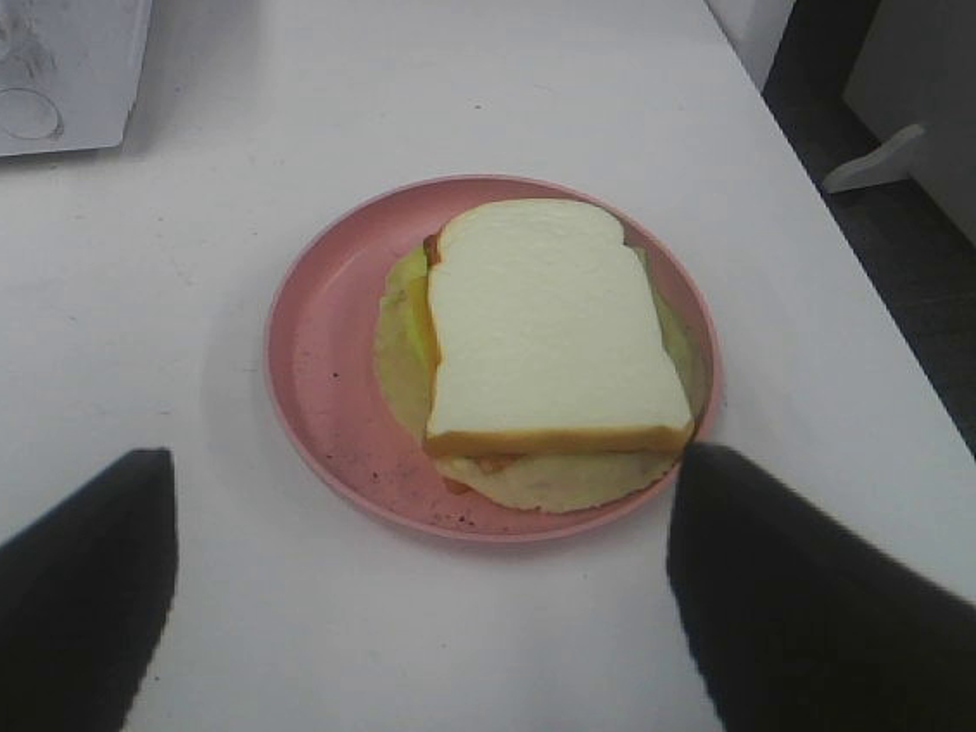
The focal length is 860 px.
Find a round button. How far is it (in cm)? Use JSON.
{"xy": [21, 111], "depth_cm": 48.3}
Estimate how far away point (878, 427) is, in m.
0.40
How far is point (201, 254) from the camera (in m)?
0.47
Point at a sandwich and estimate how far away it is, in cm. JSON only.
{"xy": [529, 370], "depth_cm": 36.6}
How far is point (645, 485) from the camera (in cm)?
36.5
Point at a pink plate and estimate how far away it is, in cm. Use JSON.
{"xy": [332, 411], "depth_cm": 40.4}
